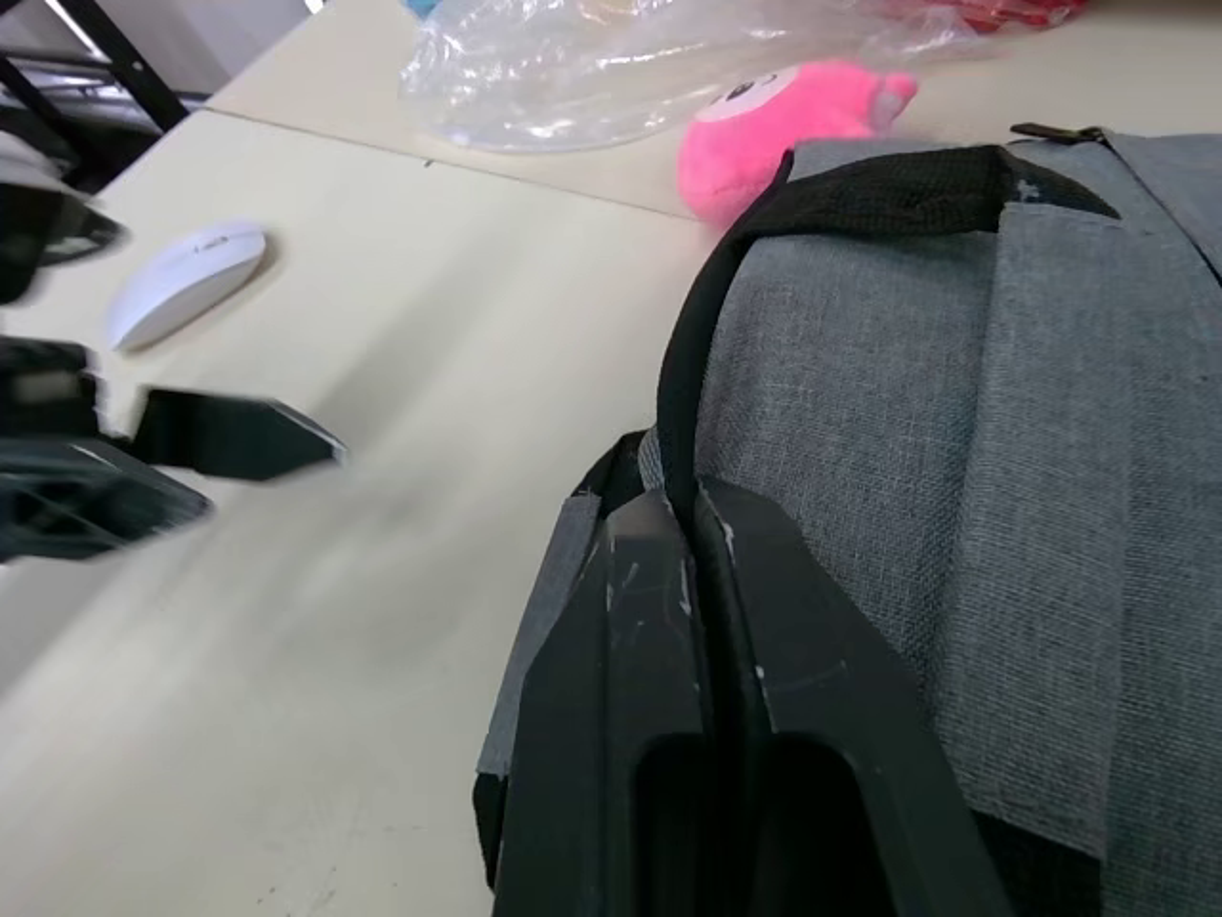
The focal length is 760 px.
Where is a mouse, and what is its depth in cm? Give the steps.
Pixel: (184, 281)
Edges: (109, 331), (264, 230)
Apparent size = √((264 - 109)² + (331 - 230)²) = 185 px
True size ≈ 10.6 cm
Distance = focal length × true size / apparent size = 760 × 10.6 / 185 = 43.5 cm
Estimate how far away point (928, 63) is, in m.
0.344
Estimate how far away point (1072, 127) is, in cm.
29.4
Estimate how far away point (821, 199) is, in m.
0.135
